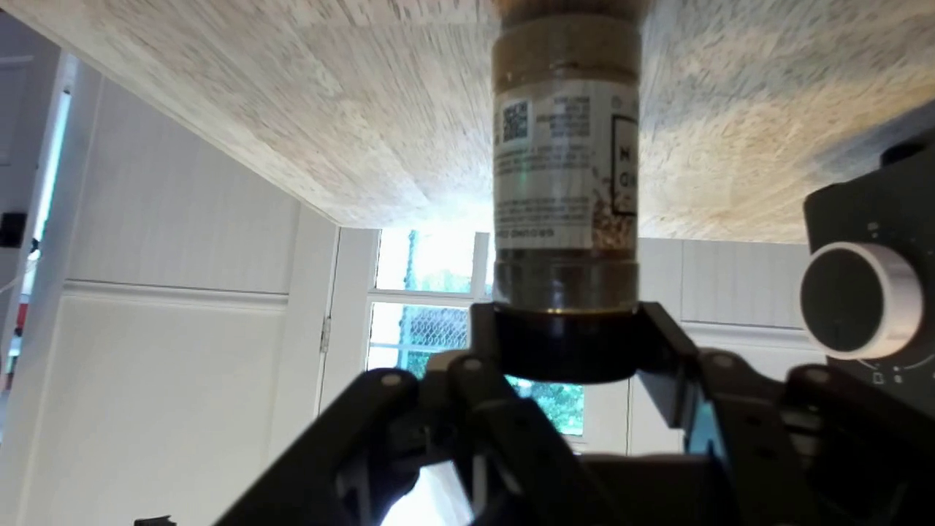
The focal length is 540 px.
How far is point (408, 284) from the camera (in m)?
1.784
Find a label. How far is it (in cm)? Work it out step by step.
Location: (566, 128)
Edges: (565, 247), (566, 79)
Apparent span = √((566 - 565)² + (247 - 79)²) = 168 px
Physical span ≈ 4.6 cm
Distance from the camera = focal length × physical span / apparent span = 540 × 4.6 / 168 = 14.8 cm
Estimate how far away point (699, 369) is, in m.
0.121
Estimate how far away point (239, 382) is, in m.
1.727
